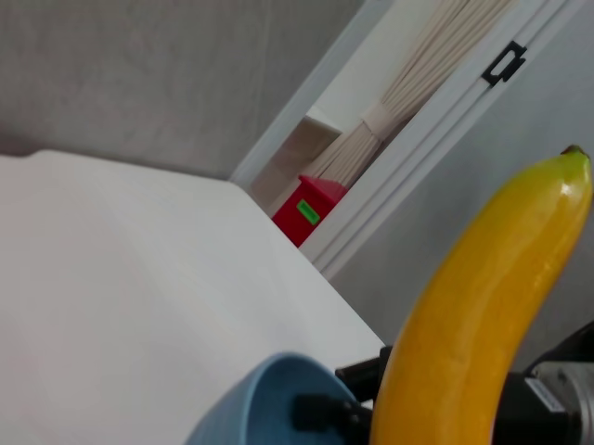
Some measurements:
is the camera less than 0.3 m away from point [111, 29]
(Y/N) N
Locate a red box with one point. [312, 208]
How far back from point [199, 378] is point [329, 165] along the optical axis? Approximately 1.67 m.
